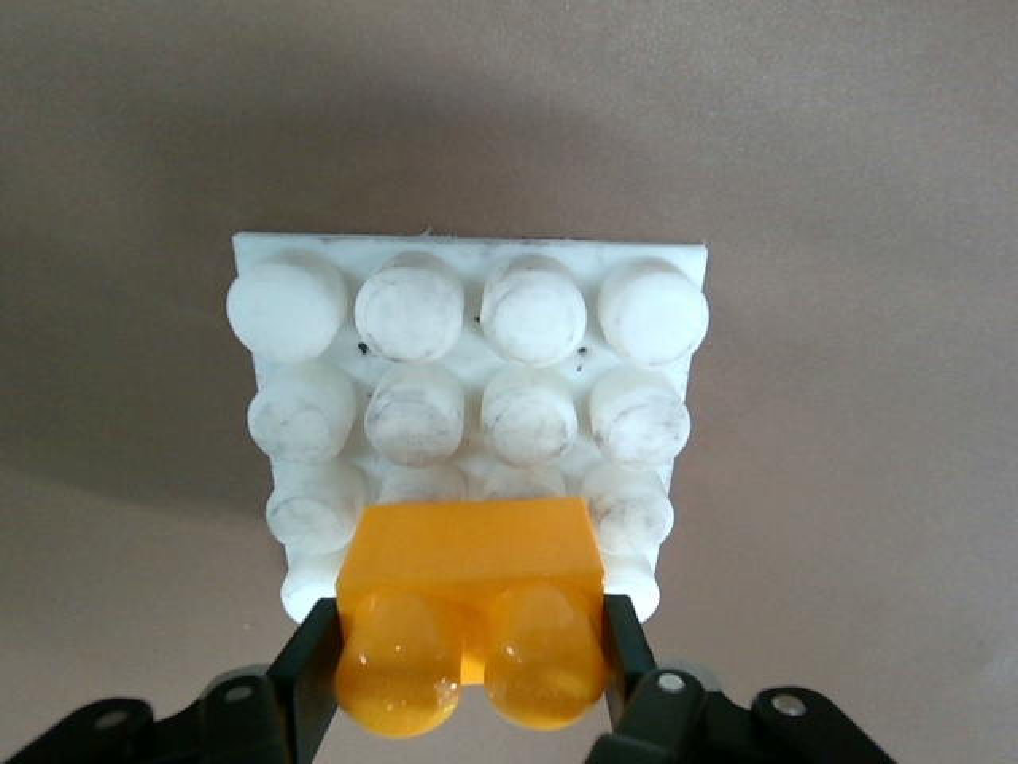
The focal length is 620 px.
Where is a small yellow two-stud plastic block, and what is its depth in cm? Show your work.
Location: (465, 592)
Endpoints: (341, 622), (600, 612)
Span in pixels = √((600 − 341)² + (622 − 612)²) = 259 px
Real span ≈ 6.1 cm
Depth = focal length × real span ÷ span in pixels = 620 × 6.1 ÷ 259 = 14.6 cm
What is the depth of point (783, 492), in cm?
21.6
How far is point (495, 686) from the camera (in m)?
0.133
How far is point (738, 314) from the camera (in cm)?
18.6
